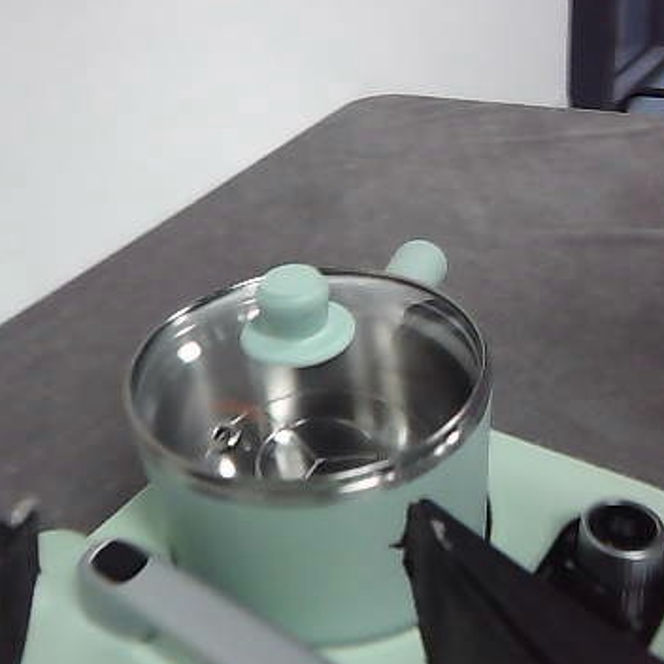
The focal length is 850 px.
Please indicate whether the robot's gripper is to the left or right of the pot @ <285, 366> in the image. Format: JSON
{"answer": "left"}
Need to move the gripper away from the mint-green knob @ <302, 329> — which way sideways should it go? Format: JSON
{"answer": "left"}
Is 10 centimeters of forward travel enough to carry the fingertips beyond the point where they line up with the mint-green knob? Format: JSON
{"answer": false}
